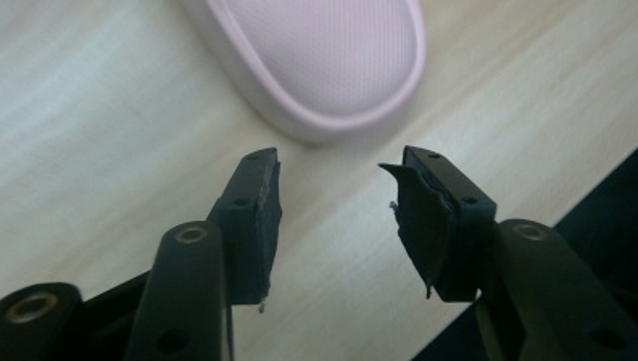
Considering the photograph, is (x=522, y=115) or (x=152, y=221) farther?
(x=522, y=115)

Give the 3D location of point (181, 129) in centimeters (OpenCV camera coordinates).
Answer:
(-6.2, -2.3, 15.6)

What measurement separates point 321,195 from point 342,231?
0.065 feet

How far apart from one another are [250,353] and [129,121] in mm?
118

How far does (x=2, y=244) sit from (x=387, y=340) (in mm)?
176

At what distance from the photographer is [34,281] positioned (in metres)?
0.146

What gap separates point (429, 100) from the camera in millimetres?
174

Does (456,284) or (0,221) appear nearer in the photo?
(456,284)

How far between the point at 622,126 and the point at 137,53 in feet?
0.820

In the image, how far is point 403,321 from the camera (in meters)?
0.170

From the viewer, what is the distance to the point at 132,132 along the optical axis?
153 millimetres

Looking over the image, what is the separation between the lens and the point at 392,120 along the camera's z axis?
0.561 feet

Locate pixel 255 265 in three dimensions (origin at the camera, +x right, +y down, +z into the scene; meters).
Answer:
(-0.015, 0.020, 0.081)

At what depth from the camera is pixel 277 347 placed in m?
0.161

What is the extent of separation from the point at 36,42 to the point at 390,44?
0.158 metres

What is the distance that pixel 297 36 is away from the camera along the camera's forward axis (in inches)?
6.46

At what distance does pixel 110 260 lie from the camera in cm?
15.1

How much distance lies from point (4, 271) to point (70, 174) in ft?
0.158

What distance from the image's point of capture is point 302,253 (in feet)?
0.535

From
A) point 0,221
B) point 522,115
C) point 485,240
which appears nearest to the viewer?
point 485,240

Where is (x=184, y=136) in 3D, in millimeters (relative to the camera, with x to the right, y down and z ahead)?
(-60, -20, 156)

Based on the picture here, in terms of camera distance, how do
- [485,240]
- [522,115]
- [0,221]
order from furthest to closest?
[522,115] → [0,221] → [485,240]

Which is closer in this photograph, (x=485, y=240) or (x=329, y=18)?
(x=485, y=240)
